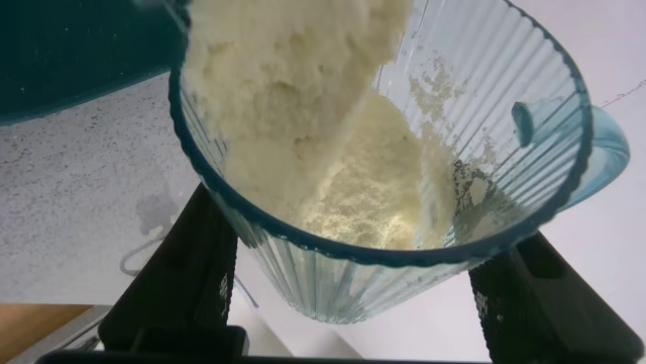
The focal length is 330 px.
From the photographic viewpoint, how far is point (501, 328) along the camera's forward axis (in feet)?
0.283

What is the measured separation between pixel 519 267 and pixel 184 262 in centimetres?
8.2

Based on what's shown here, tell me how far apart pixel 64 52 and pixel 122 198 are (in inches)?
12.85

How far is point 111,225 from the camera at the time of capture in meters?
0.449

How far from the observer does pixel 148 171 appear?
38.4cm

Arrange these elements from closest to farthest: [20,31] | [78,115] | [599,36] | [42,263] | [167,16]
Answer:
[20,31] → [167,16] → [78,115] → [599,36] → [42,263]

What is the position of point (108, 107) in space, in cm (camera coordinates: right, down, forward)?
(-16.6, -6.1, 25.4)

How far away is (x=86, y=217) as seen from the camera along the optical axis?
1.253ft

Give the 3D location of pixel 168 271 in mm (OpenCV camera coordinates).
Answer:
(-36, 20, 76)

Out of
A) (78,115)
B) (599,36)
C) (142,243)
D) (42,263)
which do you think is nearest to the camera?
(78,115)

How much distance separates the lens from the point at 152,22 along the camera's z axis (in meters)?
0.134

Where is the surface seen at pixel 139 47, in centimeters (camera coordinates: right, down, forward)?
(-7.3, -5.6, 13.1)

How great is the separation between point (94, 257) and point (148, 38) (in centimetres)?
49.7

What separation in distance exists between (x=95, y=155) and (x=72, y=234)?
0.163 metres

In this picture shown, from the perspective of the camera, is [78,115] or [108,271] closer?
[78,115]

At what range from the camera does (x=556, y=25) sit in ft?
0.949

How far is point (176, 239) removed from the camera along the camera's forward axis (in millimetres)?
83

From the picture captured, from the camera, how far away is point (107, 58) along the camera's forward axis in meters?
0.125

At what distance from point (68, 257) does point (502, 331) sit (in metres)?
0.533

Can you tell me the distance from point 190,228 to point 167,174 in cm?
37.7

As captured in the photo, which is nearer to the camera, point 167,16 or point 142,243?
point 167,16

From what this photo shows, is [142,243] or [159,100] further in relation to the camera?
[142,243]

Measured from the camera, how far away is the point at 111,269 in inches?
24.02
